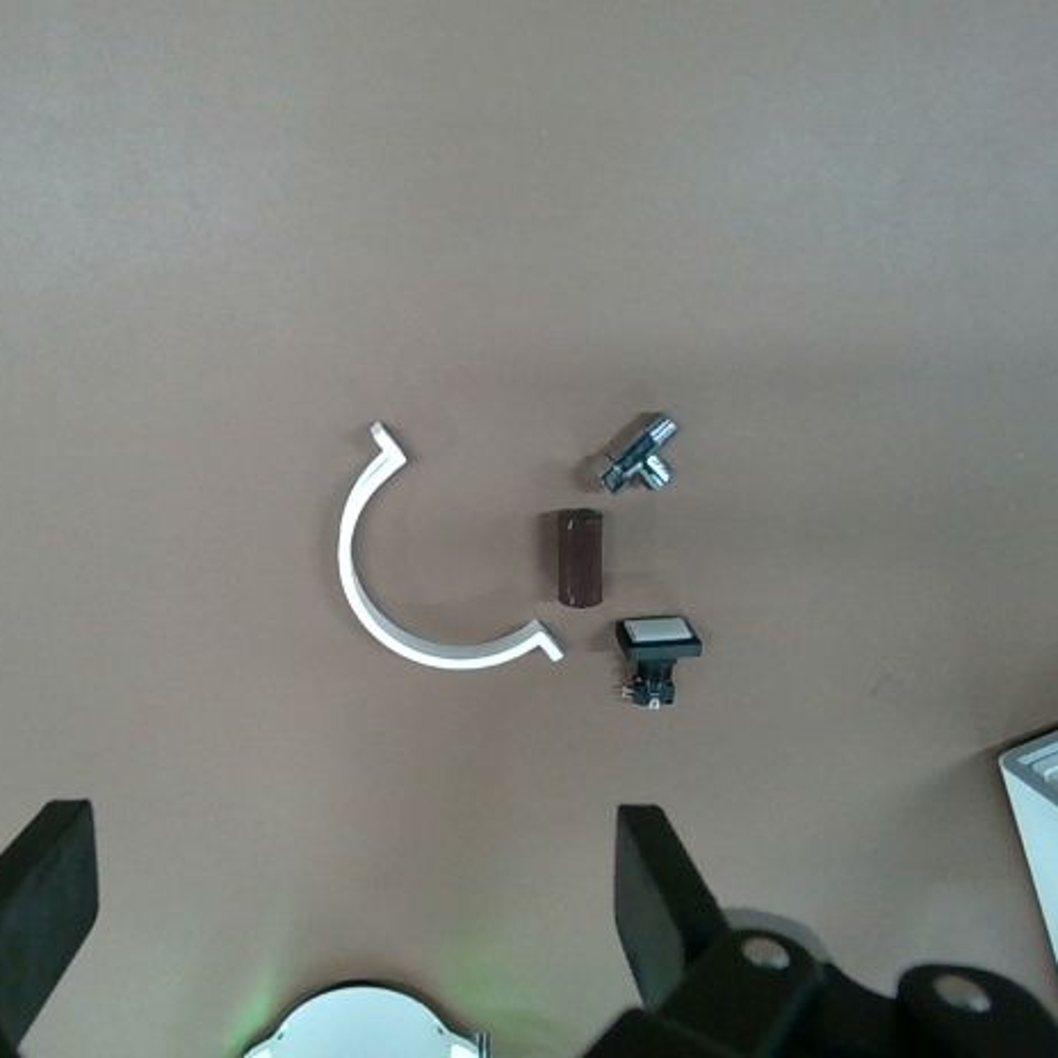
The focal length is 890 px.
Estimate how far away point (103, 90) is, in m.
0.508
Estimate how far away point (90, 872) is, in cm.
15.2
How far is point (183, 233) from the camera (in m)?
0.532
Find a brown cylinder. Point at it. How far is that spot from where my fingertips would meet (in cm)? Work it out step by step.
Where the fingertips would meet: at (355, 854), depth: about 16.4 cm
Brown cylinder: at (578, 527), depth: about 57.1 cm
Ahead = object depth - fingertip depth = 57.1 - 16.4 = 40.7 cm
Right of the fingertips: about 11.8 cm
Down from the fingertips: about -5.7 cm
Total distance = sqrt(ahead^2 + right^2 + down^2) = sqrt(40.7^2 + 11.8^2 + (-5.7)^2) = 42.8 cm
